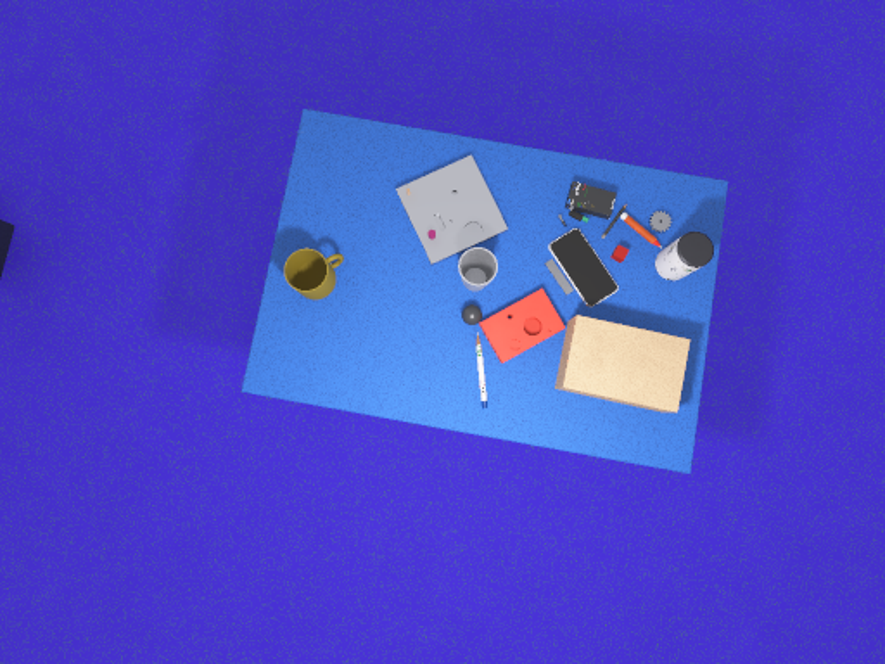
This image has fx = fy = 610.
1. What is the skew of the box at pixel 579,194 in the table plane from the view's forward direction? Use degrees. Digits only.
73
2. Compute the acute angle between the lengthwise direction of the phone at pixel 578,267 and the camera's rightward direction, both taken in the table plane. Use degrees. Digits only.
58
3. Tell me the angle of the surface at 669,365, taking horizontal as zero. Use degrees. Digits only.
0
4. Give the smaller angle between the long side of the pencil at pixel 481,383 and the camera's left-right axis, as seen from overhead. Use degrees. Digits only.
85
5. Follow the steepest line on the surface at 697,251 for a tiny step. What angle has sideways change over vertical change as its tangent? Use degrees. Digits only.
90
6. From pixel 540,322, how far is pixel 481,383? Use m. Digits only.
0.16
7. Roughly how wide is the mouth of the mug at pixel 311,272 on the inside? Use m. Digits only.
0.08
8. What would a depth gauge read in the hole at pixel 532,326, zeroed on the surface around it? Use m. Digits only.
0.02
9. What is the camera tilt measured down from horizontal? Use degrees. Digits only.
83
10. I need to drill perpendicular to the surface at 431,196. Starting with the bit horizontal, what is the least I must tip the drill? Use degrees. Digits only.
90
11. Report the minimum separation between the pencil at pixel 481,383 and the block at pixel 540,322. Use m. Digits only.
0.01
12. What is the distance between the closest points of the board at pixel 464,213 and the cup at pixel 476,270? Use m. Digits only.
0.03
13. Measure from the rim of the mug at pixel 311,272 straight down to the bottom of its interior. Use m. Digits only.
0.08
